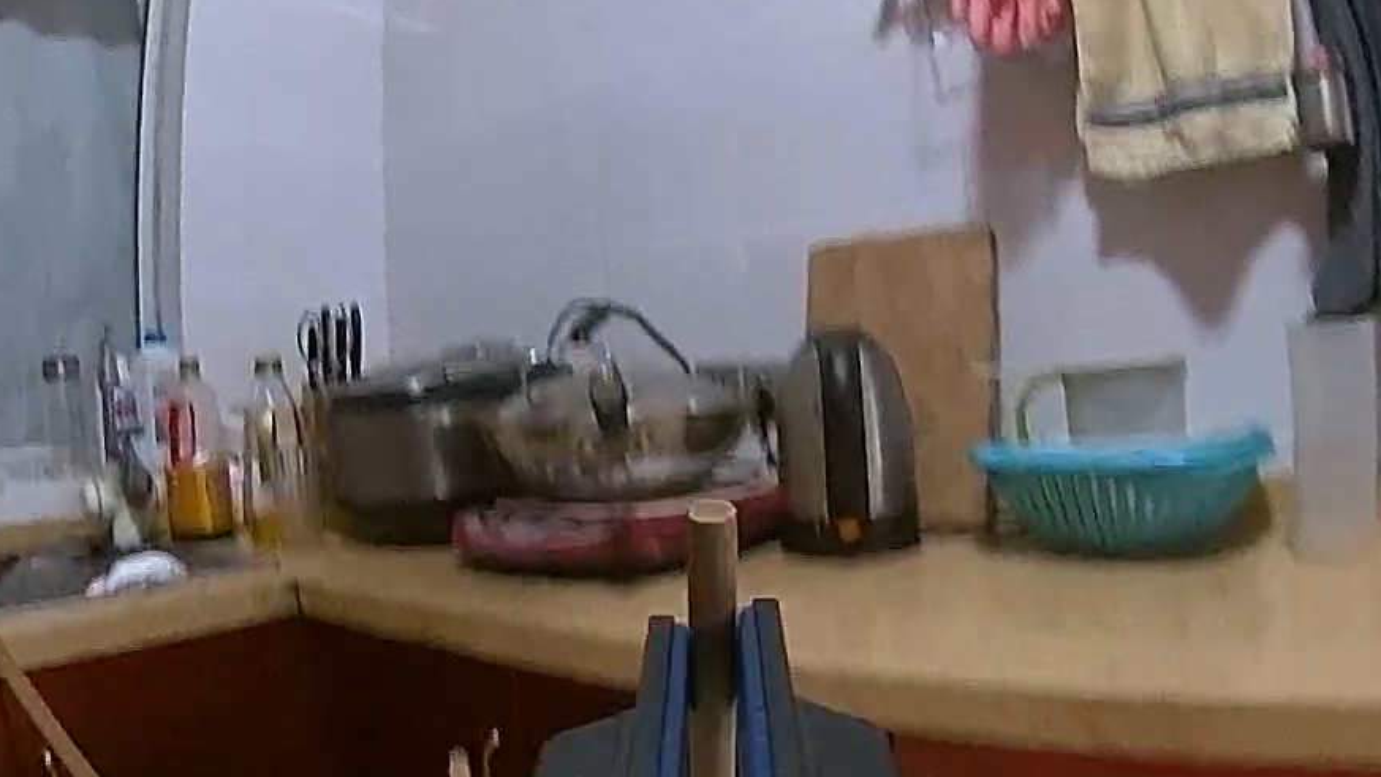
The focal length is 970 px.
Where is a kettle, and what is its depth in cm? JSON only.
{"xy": [843, 410], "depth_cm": 93.4}
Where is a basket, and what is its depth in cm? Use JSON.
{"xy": [1135, 496], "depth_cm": 79.2}
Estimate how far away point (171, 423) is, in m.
1.290
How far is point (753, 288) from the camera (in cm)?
133.0
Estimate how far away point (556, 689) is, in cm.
79.5
